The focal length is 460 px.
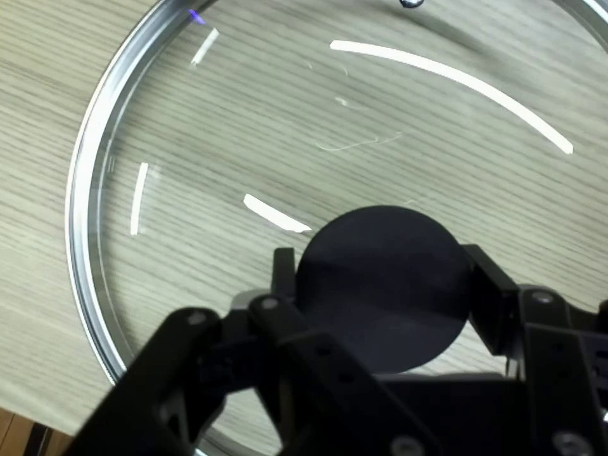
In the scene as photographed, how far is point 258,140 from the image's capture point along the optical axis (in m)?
0.229

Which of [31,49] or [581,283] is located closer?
[31,49]

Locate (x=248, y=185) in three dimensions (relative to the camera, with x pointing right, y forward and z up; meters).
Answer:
(-0.028, 0.231, 0.021)

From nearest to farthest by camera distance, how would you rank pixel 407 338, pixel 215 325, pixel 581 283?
1. pixel 215 325
2. pixel 407 338
3. pixel 581 283

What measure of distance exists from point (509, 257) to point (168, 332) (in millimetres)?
189

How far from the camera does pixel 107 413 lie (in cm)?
8.4

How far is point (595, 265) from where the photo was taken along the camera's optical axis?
24.1cm

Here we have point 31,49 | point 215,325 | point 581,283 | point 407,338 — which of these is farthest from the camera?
point 581,283

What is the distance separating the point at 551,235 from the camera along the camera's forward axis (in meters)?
0.239

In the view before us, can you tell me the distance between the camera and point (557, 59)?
0.228 metres

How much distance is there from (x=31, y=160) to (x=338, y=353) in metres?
0.205

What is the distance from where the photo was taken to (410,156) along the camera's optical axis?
0.760 feet

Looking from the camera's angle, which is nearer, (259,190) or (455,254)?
(455,254)

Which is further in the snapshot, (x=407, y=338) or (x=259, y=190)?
(x=259, y=190)

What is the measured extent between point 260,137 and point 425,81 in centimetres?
8.5

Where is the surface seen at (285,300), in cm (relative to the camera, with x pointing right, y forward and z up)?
(-0.5, 12.2, -1.9)

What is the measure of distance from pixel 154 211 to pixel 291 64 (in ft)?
0.327

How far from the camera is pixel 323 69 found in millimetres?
226

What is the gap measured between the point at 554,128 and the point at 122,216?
220 millimetres

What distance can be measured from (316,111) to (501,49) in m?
0.095

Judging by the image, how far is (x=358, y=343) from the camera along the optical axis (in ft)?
0.486

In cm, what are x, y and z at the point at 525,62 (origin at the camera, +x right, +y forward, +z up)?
(10.8, 22.8, 8.1)

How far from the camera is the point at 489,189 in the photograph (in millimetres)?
235
